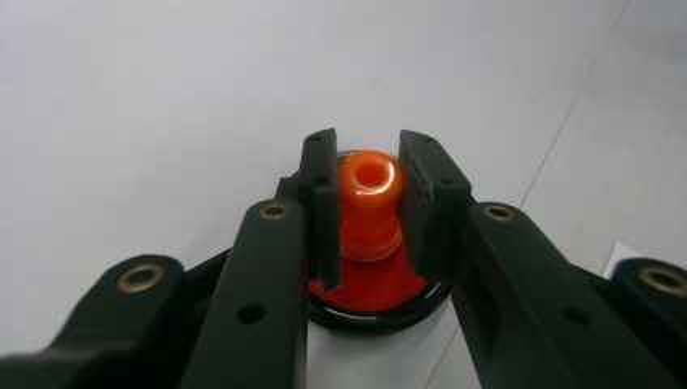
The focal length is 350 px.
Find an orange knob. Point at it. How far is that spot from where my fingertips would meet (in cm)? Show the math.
Where the fingertips would meet: pixel (359, 179), depth ~ 10.8 cm
Orange knob: pixel (370, 174), depth ~ 10.1 cm
Ahead = object depth - fingertip depth = 10.1 - 10.8 = -0.7 cm
Right of the fingertips ~ 0.3 cm
Down from the fingertips ~ -0.1 cm
Straight-line distance = sqrt(ahead**2 + right**2 + down**2) = sqrt((-0.7)**2 + 0.3**2 + (-0.1)**2) = 0.8 cm
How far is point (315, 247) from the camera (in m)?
0.080
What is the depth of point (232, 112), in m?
0.162
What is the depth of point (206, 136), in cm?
15.5
